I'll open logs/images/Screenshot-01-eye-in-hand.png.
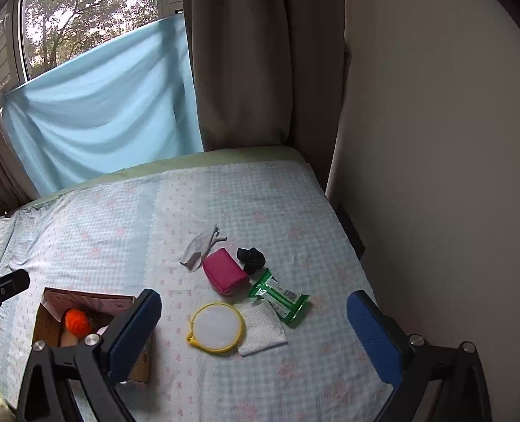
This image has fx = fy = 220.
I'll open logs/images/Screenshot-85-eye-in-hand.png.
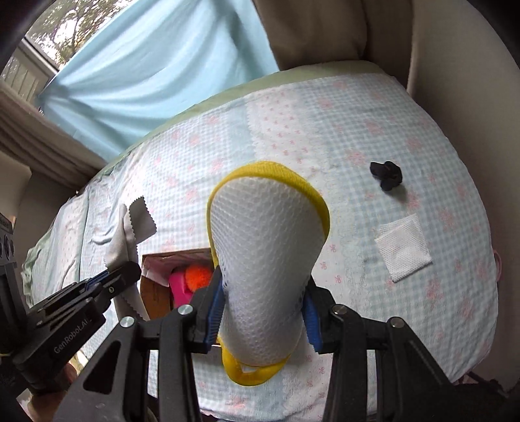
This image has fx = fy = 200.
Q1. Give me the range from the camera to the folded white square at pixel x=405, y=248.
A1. 312mm

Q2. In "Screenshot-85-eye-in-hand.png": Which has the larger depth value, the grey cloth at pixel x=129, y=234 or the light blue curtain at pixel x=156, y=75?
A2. the light blue curtain

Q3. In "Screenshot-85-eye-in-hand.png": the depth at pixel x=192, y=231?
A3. 487mm

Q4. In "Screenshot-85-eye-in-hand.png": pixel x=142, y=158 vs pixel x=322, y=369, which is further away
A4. pixel x=142, y=158

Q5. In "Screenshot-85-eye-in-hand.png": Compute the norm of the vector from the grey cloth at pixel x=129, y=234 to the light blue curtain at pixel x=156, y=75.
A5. 960mm

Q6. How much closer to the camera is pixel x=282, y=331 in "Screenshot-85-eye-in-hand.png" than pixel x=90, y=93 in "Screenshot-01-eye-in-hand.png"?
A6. 619mm

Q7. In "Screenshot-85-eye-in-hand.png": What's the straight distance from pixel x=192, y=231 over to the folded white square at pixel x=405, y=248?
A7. 487mm

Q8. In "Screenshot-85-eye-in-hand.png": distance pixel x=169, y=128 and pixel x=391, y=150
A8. 767mm

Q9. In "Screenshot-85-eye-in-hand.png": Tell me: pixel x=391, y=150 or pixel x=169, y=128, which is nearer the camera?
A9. pixel x=391, y=150

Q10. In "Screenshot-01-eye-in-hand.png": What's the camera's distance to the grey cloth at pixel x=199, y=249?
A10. 546mm

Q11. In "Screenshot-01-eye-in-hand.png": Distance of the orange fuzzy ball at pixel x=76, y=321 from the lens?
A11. 328mm

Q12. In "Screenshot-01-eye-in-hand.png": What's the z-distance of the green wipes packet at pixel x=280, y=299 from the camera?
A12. 418mm

